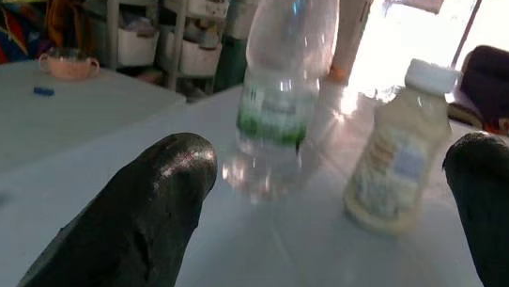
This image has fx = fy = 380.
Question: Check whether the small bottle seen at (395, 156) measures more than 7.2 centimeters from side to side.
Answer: no

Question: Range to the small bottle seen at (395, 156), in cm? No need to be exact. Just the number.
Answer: 27

